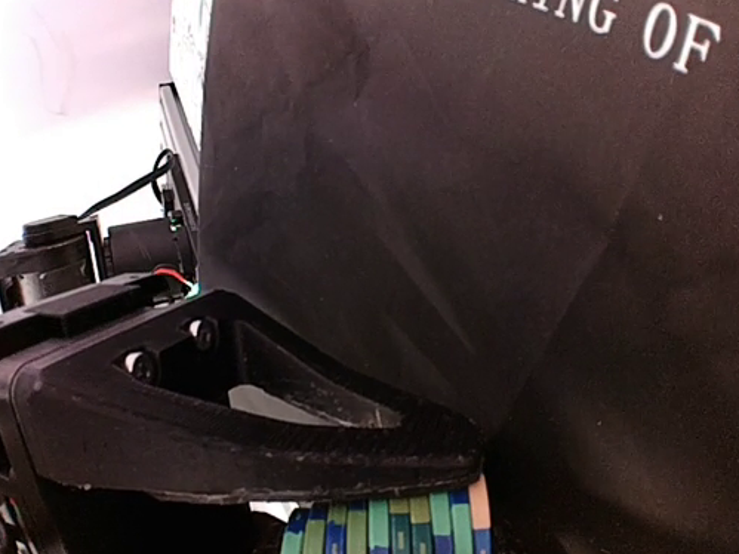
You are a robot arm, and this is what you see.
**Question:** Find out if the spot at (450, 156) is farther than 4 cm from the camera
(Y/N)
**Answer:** Y

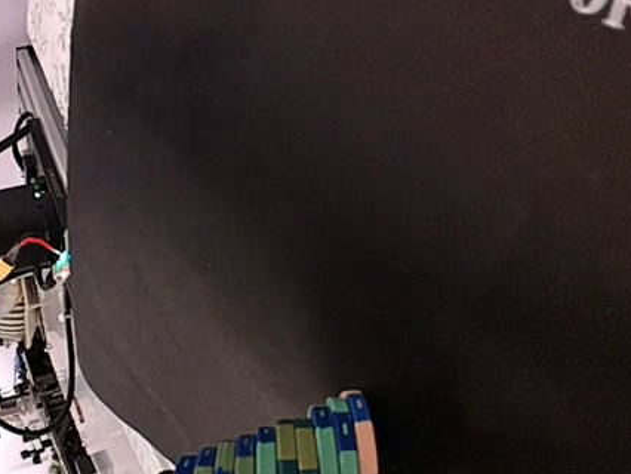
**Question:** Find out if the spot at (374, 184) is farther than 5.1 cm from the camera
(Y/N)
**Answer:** Y

